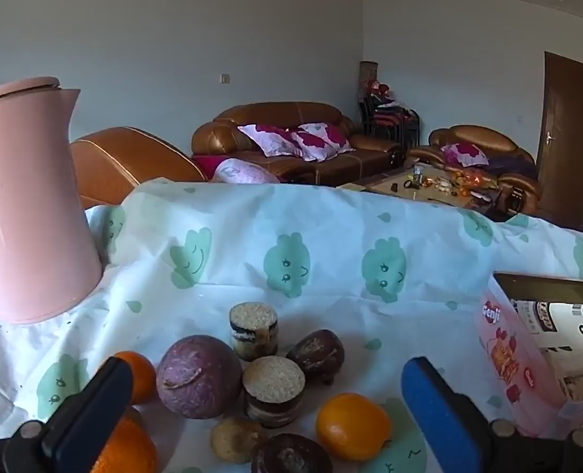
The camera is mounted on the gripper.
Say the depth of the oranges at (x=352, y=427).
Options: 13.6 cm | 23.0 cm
13.6 cm
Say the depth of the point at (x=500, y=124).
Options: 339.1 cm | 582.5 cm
339.1 cm
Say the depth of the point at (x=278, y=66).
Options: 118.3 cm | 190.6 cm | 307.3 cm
307.3 cm
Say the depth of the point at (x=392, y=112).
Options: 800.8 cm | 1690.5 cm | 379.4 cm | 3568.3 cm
379.4 cm
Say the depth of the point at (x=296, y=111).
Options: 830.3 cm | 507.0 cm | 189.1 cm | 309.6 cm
309.6 cm
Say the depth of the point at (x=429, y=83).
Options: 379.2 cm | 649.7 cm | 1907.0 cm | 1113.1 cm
379.2 cm
